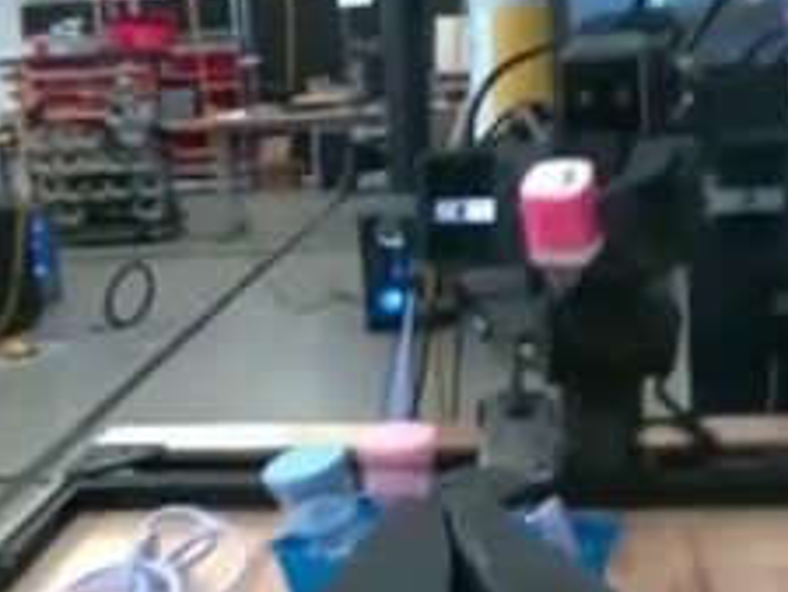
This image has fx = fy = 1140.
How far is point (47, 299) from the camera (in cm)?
488.8
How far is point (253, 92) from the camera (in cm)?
533.6
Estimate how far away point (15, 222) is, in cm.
444.1
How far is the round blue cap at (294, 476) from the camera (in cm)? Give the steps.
Real size ≈ 4.4 cm
Opposite edges: (264, 484), (349, 463)
Size in the image = √((349 − 264)² + (484 − 463)²) = 88 px
Depth = focal length × real size ÷ size in the image = 1140 × 4.4 ÷ 88 = 57.0 cm
